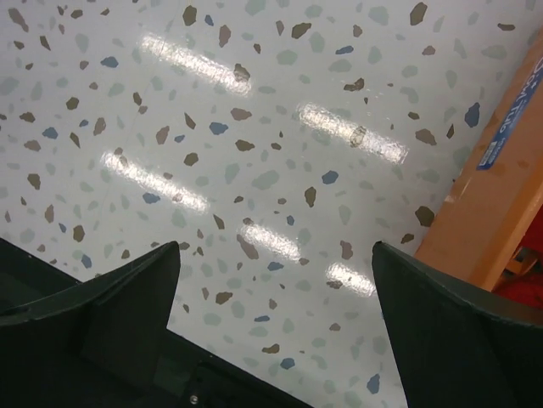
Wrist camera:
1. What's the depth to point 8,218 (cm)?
37.8 cm, roughly.
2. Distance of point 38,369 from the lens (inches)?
2.5 in, roughly.
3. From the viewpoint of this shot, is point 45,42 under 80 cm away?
yes
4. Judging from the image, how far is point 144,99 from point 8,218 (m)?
Just about 0.215 m.
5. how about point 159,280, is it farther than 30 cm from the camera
no
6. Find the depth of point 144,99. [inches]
Close to 13.4 in.
